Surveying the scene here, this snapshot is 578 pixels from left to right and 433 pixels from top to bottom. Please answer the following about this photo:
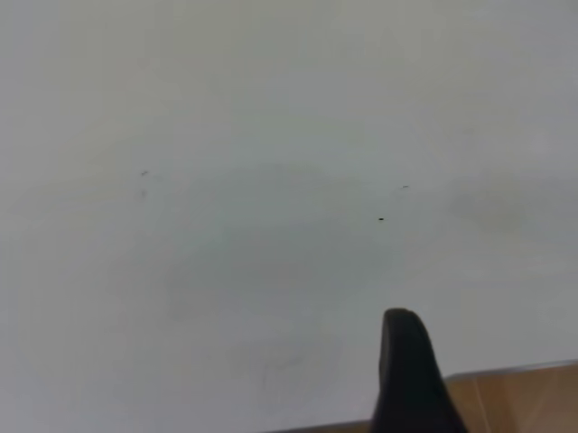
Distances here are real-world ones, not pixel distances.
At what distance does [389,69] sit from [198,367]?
0.330 metres

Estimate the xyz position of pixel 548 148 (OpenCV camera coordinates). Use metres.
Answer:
(0.226, -0.067, 0.499)

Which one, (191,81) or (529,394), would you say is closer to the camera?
(529,394)

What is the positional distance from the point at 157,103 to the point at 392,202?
9.39 inches

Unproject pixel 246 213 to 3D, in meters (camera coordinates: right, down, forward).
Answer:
(-0.042, -0.008, 0.472)

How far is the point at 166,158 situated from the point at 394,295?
233mm

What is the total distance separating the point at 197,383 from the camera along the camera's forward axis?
1.346ft

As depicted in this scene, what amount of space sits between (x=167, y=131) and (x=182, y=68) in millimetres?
75

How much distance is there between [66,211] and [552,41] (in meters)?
0.488

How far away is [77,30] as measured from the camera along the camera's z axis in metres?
0.564

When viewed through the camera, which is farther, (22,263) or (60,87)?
(60,87)

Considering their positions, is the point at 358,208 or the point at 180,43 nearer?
the point at 358,208

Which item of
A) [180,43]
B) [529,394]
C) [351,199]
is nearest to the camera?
[529,394]

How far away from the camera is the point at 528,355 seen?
41.9cm

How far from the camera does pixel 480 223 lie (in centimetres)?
46.6

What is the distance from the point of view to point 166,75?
0.539 m

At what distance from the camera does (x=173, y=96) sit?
52.8 centimetres

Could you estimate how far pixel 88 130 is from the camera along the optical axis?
0.511 m

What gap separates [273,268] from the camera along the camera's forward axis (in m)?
0.450

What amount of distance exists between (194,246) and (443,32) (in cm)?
33.1

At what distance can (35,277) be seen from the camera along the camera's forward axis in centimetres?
44.8

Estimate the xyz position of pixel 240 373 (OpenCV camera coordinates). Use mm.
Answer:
(-41, 113, 413)

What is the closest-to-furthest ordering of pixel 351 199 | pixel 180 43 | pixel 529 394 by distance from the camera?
pixel 529 394 < pixel 351 199 < pixel 180 43
